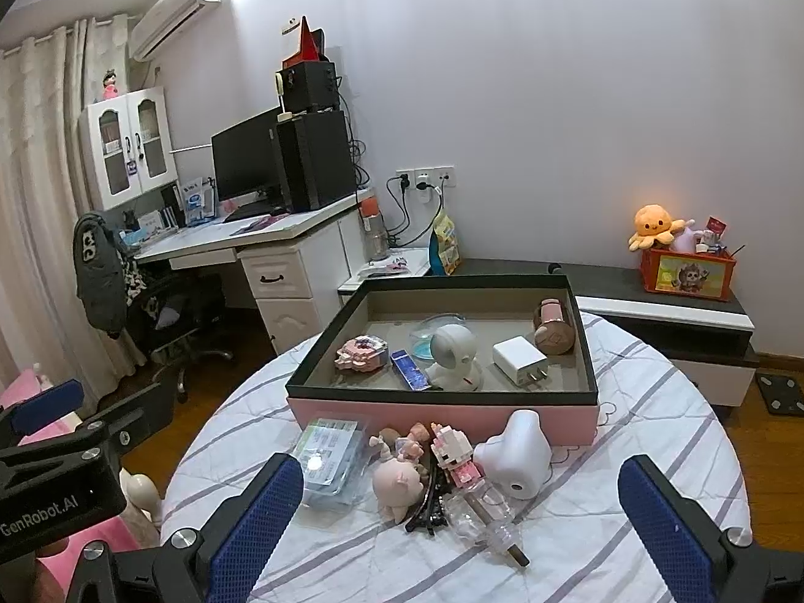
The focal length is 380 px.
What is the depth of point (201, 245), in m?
1.22
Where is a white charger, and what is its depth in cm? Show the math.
Location: (518, 358)
Opposite edges: (502, 342), (540, 379)
Span in the image = √((540 - 502)² + (379 - 342)²) = 53 px
Physical span ≈ 5.7 cm
Distance from the camera = focal length × physical span / span in the image = 380 × 5.7 / 53 = 40.9 cm
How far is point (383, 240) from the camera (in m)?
1.50
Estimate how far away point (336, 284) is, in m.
1.34
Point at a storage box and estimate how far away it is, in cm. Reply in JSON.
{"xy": [667, 273], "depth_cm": 111.5}
